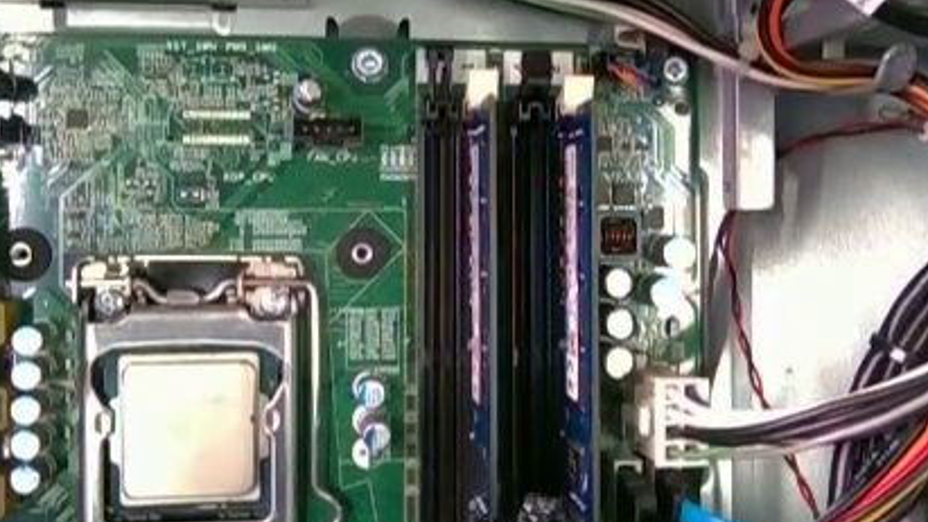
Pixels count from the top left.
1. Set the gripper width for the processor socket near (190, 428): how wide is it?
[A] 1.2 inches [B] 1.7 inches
[A] 1.2 inches
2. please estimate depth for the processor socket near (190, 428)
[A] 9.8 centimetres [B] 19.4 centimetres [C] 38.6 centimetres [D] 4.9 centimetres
[B] 19.4 centimetres
